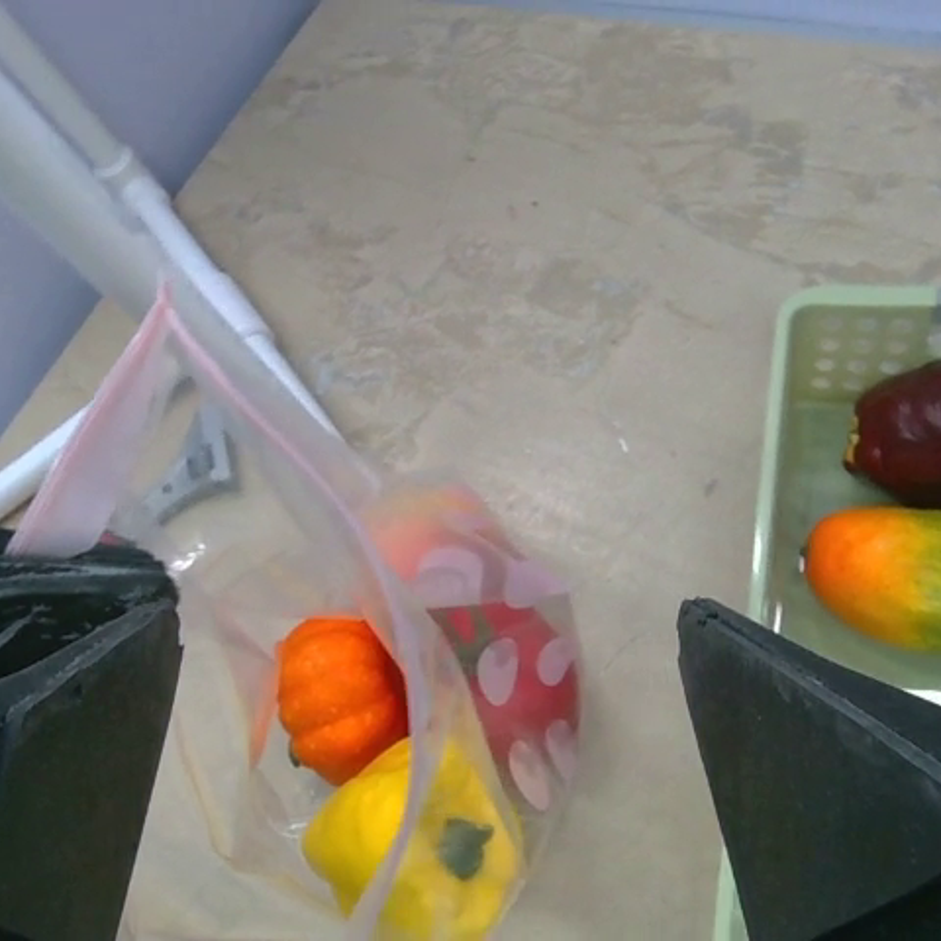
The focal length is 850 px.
Measured left/right from the fingertips, the yellow pepper @ (418, 847) sits 0.5 centimeters left.
Counting only the direction the gripper points, the yellow pepper @ (418, 847) is ahead of the jaw tips by 2.6 centimeters.
